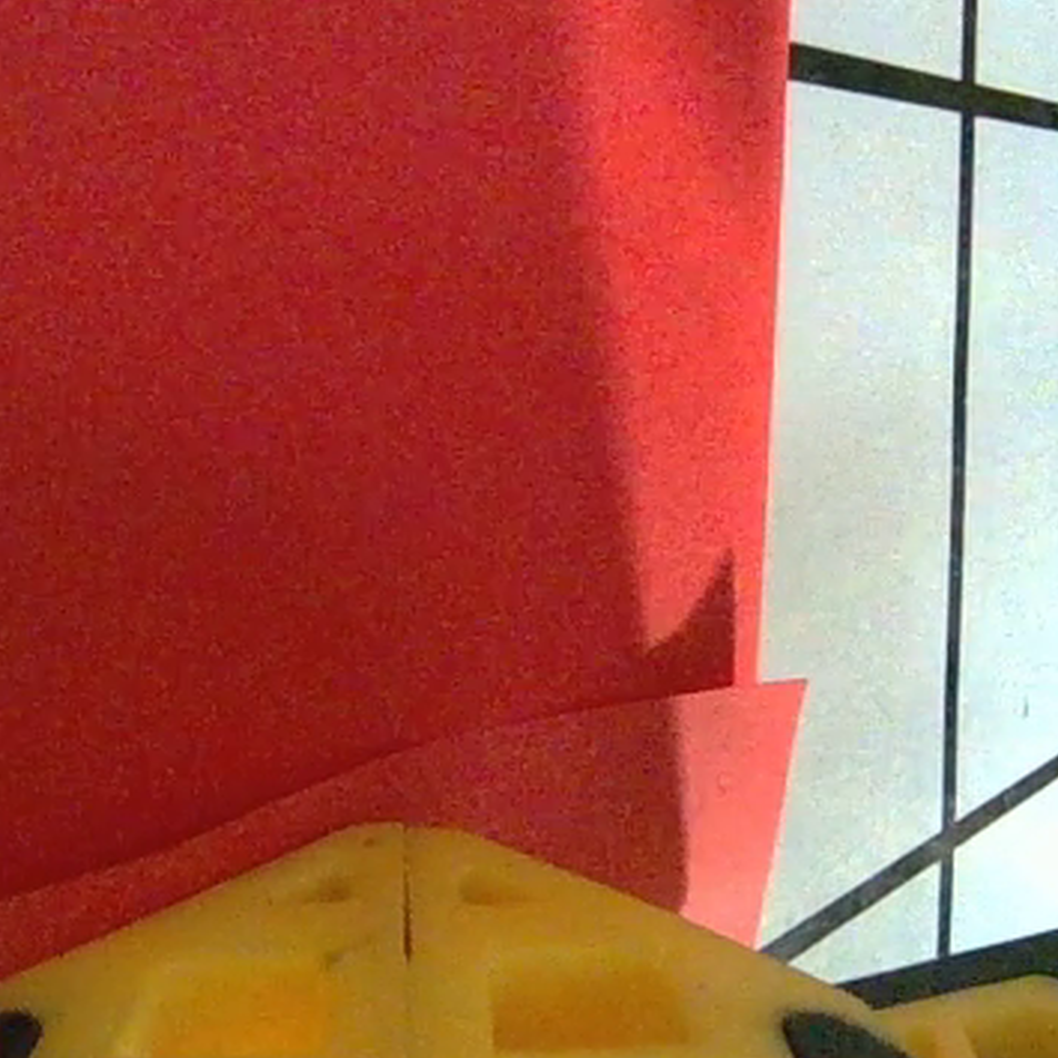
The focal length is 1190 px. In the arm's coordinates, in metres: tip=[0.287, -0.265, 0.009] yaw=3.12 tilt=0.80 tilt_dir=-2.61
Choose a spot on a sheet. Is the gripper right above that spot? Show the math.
Sheet: at (204, 270)
Going straight down, the gripper lands at: (380, 883)
Gap right in the picture: about -0.017 m
Gap up in the picture: about 0.049 m
Picture right, in the arm's axes = (cos(yaw), sin(yaw)) = (cos(3.12), sin(3.12)) = (-1.000, 0.022)
Picture up, in the arm's axes = (-sin(yaw), cos(yaw)) = (-0.022, -1.000)
Move = gap right * picture right + gap up * picture up = -0.017 * (-1.000, 0.022) + 0.049 * (-0.022, -1.000) = (0.016, -0.049) m
Target = tip + move = (0.287, -0.265) + (0.016, -0.049) = (0.303, -0.314) m
Length of the move = sqrt(0.016^2 + (-0.049)^2) = 0.052 m
Lined up (within 0.02 m)? 0.052 >= 0.02, so no
